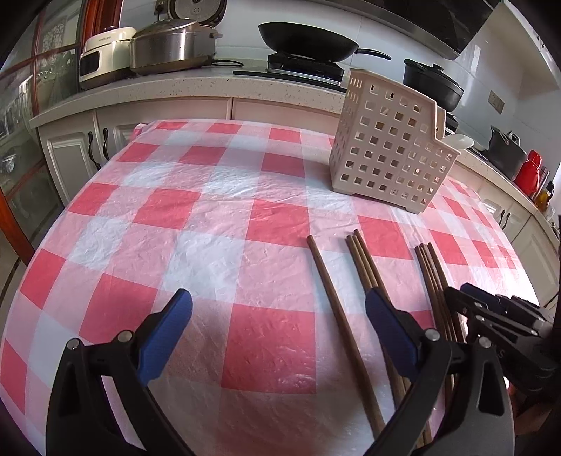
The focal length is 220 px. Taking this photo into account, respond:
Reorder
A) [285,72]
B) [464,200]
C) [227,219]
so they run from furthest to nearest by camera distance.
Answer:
[285,72], [464,200], [227,219]

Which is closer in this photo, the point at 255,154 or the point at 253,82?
the point at 255,154

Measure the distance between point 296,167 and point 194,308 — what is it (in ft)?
0.713

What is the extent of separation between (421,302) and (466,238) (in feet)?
0.632

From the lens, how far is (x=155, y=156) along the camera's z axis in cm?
25.7

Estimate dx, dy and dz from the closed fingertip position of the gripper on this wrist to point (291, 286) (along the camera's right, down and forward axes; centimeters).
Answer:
(0.9, 0.5, 2.4)

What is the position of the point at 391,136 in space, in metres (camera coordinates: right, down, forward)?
(0.117, -0.099, 0.191)

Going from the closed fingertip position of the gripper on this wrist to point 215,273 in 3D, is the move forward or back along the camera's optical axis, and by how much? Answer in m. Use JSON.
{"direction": "forward", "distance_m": 0.020}

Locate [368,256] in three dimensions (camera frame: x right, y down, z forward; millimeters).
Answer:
(79, 23, 181)

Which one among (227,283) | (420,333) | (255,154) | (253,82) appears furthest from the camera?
(253,82)

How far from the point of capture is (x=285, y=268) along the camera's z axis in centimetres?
16.5

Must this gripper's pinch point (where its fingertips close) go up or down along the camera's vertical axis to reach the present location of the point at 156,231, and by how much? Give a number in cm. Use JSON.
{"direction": "up", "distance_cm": 3.4}

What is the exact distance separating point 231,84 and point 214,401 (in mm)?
429

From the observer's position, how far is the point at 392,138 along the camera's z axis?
0.192 m

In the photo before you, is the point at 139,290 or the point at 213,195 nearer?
the point at 139,290

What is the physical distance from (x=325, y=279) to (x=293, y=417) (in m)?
0.102

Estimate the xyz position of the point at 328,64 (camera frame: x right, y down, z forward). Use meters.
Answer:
(0.136, -0.470, 0.466)

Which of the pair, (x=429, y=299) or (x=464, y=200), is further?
(x=464, y=200)

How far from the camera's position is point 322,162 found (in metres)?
0.305

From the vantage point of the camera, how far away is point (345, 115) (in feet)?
0.725

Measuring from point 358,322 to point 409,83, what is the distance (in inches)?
30.42

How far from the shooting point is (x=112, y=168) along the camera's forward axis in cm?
22.6

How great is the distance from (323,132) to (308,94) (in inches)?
3.48

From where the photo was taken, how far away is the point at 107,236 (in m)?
0.153

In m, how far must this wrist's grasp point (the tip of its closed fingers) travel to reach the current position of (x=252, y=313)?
0.027

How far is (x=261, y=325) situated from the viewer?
12.9 centimetres

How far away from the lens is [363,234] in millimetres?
206
